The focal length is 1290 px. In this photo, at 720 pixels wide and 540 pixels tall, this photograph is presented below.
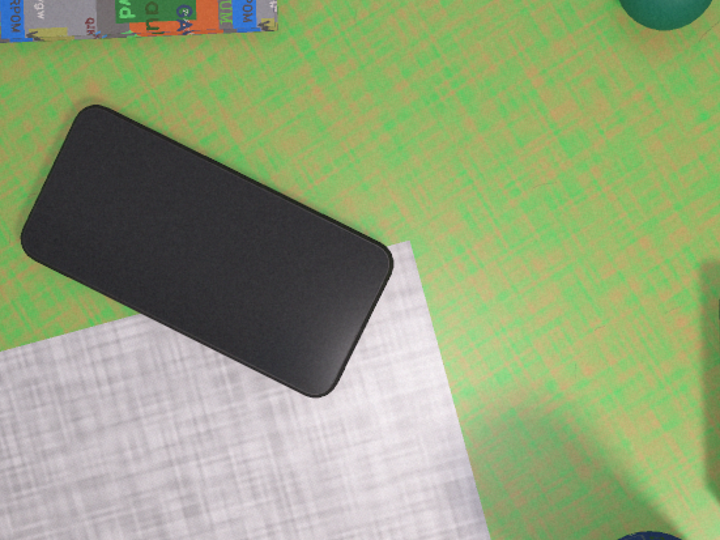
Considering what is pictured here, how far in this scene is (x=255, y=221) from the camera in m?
0.53

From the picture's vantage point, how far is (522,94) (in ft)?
1.75

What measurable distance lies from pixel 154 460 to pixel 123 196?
11.2cm

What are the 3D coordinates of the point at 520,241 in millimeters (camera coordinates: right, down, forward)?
(67, -12, 534)

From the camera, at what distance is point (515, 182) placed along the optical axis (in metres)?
0.53

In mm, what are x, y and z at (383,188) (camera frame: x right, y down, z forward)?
(10, -34, 538)

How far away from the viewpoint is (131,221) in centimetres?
53.8

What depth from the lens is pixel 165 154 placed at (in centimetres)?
53.6

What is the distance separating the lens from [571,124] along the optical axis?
20.93 inches

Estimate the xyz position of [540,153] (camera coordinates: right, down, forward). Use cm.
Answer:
(7.5, -4.8, 53.3)

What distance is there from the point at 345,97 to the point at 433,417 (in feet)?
0.46

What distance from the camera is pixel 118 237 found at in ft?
1.77

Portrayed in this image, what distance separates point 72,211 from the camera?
1.771 feet

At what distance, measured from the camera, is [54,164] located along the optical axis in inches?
21.29
